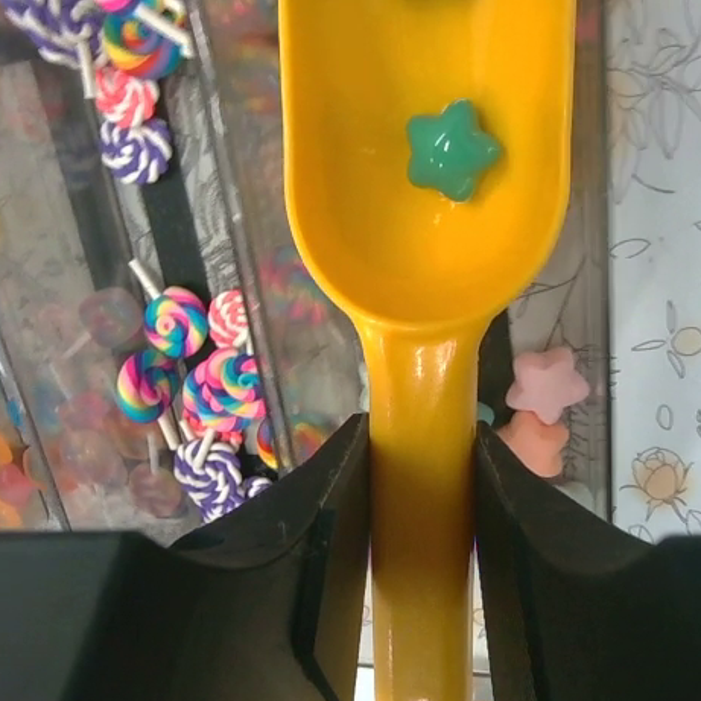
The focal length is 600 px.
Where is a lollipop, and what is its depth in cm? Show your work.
Location: (137, 154)
Endpoints: (134, 129), (136, 183)
Span in the image = sqrt((136 - 134)^2 + (183 - 129)^2) = 54 px
Physical span: about 1.7 cm
Depth = focal length * physical span / span in the image = 600 * 1.7 / 54 = 18.9 cm
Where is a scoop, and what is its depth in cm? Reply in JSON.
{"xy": [417, 265], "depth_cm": 12.4}
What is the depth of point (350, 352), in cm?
20.5
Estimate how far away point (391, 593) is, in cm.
12.5
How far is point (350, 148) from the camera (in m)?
0.123
